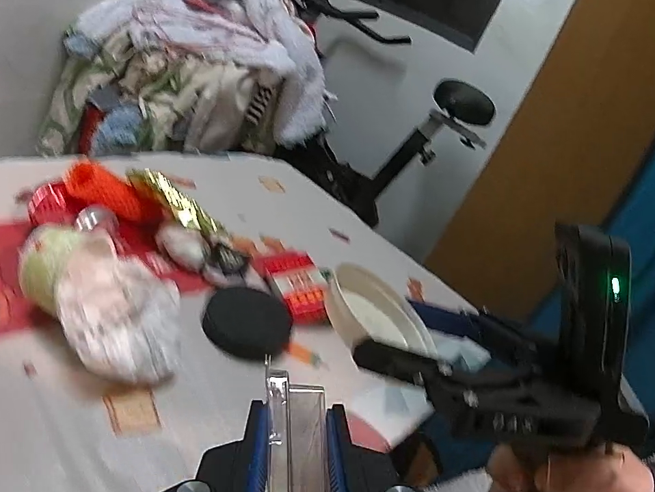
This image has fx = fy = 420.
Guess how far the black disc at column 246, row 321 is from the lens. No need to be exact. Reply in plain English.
The black disc at column 246, row 321 lies at roughly 16 inches from the camera.
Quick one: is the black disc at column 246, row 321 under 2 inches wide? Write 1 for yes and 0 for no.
0
